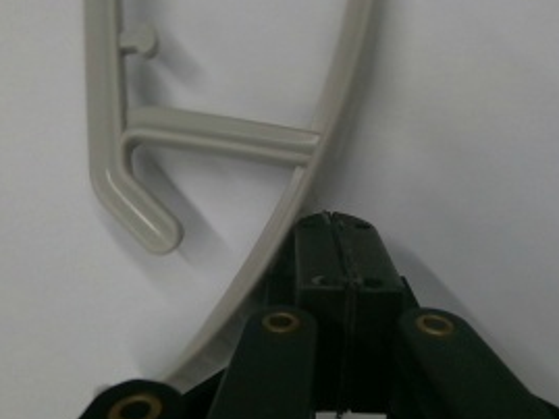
> please estimate depth for the surface at 185,210
In cm, please. Leave out the unit.
12.7
> Now determine: the surface at 5,50 or the surface at 445,388, which is farther from the camera?
surface at 5,50
> The surface at 90,61 and the surface at 468,312: which is further from the camera?
surface at 90,61
> Check: the surface at 59,164 nearer than 29 cm to camera?
yes
> depth of the surface at 530,214
In cm, please. Leave out the unit.
11.8
